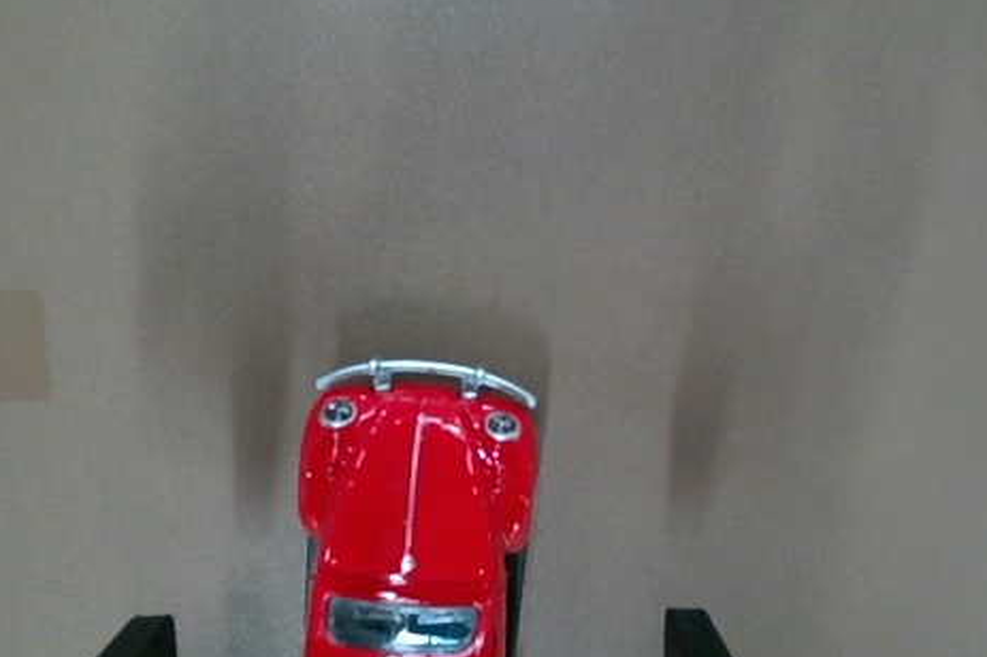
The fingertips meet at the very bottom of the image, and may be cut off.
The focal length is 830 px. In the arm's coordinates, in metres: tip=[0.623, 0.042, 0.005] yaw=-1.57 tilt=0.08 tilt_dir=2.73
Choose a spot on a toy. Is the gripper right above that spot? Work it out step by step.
Toy: pixel (410, 609)
Where the gripper would land: (425, 629)
Gap right in the image: about 0.000 m
Gap up in the image: about 0.016 m
Image right, in the arm's axes = (cos(yaw), sin(yaw)) = (cos(-1.57), sin(-1.57)) = (0.001, -1.000)
Image up, in the arm's axes = (-sin(yaw), cos(yaw)) = (1.000, 0.001)
Move = gap right * image right + gap up * image up = 0.000 * (0.001, -1.000) + 0.016 * (1.000, 0.001) = (0.016, 0.000) m
Target = tip + move = (0.623, 0.042) + (0.016, 0.000) = (0.639, 0.042) m
Distance to move = sqrt(0.016^2 + 0.000^2) = 0.016 m
Lined up (within 0.02 m)? 0.016 < 0.02, so yes
